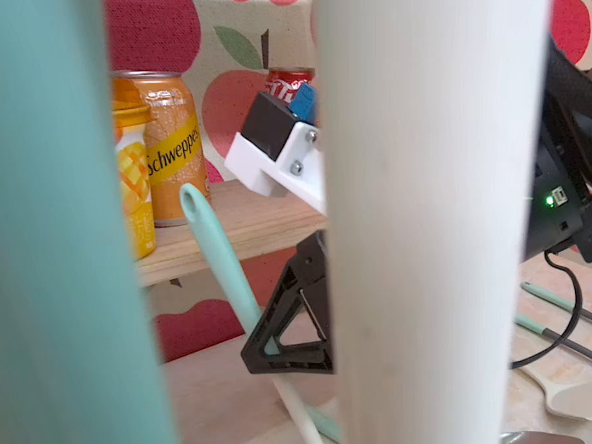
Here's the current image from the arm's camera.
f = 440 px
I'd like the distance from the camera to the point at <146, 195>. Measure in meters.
approx. 0.365 meters
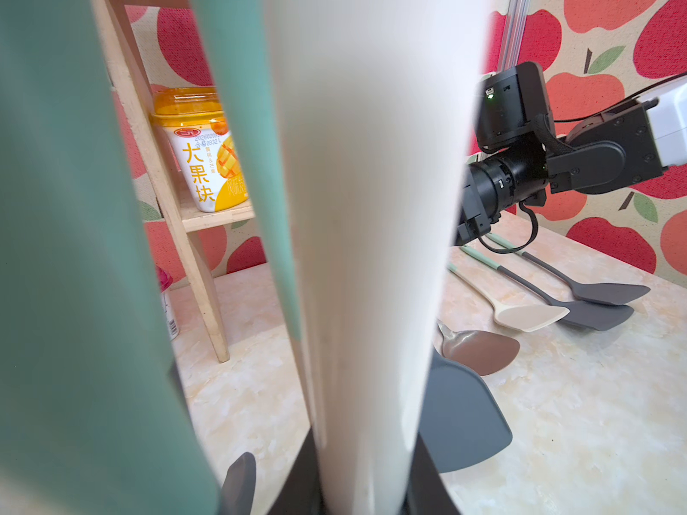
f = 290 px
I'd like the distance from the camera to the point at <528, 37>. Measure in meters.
approx. 0.684 meters
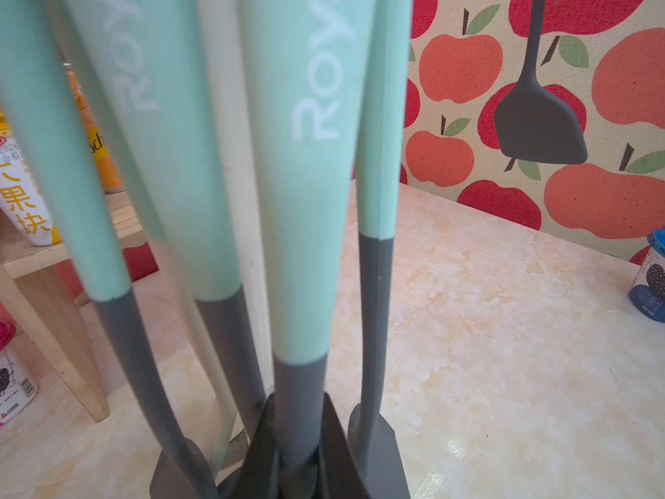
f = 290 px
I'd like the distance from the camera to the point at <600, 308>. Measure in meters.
approx. 0.492 meters
